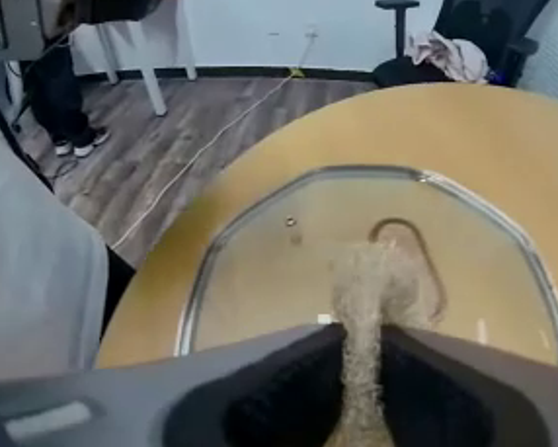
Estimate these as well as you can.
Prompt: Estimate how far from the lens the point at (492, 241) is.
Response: ~9.2 in.

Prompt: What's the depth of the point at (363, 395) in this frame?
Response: ~4.0 in.

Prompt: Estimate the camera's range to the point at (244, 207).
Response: ~11.5 in.

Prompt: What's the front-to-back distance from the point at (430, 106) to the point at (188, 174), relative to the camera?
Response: ~42.6 in.

